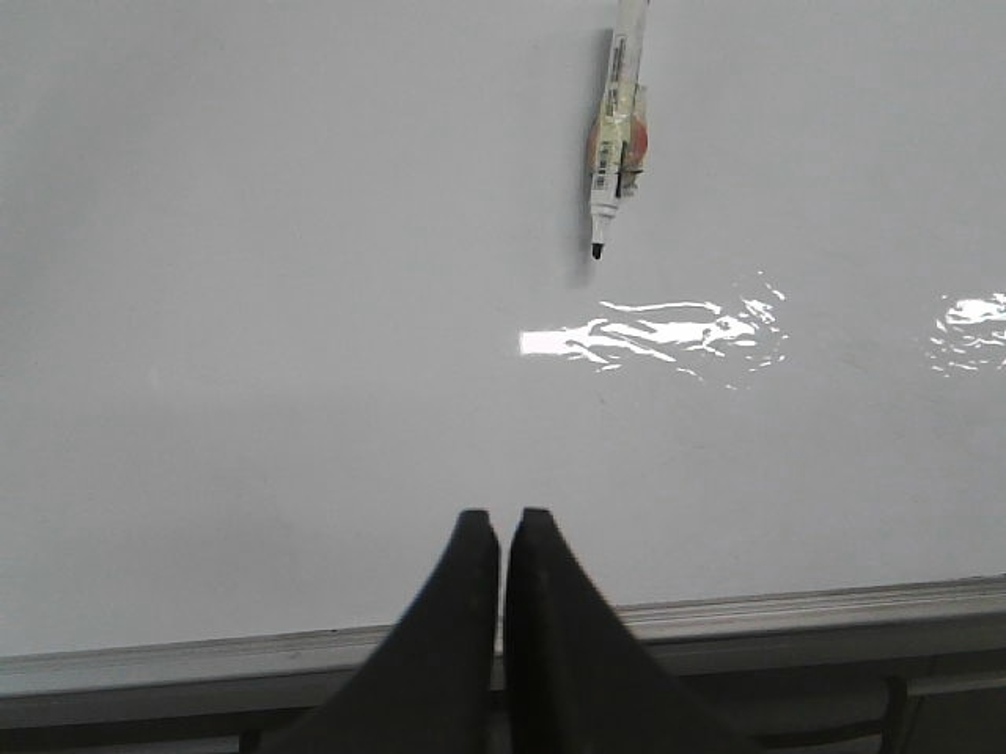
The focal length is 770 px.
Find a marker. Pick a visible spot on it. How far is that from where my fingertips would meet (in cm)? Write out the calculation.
Where the fingertips would meet: at (501, 565), depth ≈ 11.6 cm
Marker: at (616, 132), depth ≈ 37.6 cm
Ahead = object depth − fingertip depth = 37.6 − 11.6 = 26.0 cm
Right of the fingertips ≈ 5.5 cm
Down from the fingertips ≈ -13.6 cm
Distance = √(ahead² + right² + down²) = √(26.0² + 5.5² + (-13.6)²) = 29.9 cm
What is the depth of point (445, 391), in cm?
39.2
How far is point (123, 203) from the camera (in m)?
0.39
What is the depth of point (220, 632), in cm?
38.4
